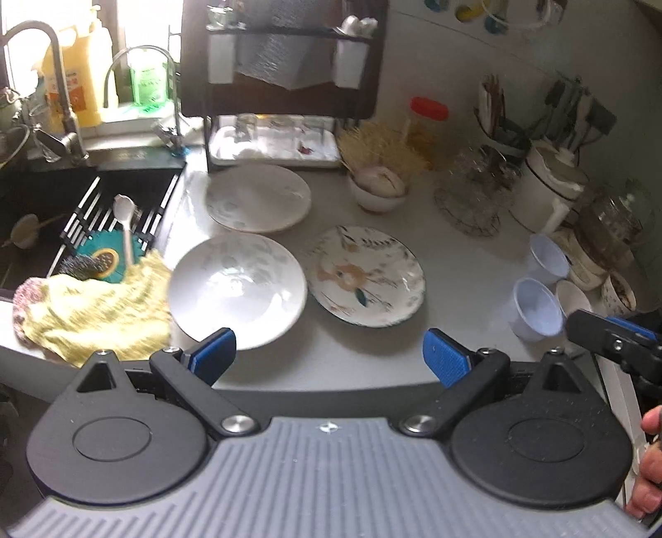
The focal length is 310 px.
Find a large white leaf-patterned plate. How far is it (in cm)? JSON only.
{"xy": [362, 273], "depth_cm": 47.1}
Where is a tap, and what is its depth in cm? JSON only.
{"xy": [176, 137], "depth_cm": 58.1}
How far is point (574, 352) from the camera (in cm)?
44.4
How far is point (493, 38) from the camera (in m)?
0.52
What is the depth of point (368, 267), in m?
0.48
